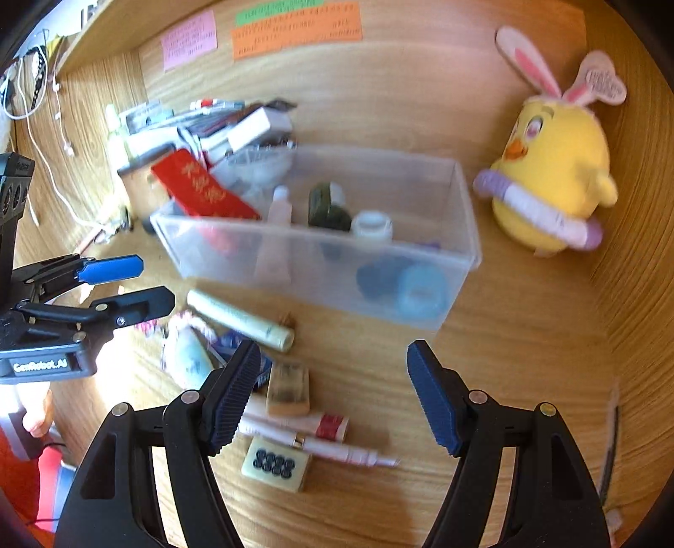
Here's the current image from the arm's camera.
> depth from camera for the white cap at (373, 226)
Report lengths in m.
0.230
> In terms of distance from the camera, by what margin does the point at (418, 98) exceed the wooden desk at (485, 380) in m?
0.123
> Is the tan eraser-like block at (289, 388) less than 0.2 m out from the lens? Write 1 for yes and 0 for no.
1
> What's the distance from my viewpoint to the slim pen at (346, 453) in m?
0.116
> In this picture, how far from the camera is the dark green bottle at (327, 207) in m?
0.227
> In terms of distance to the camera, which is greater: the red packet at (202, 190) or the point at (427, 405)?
red packet at (202, 190)
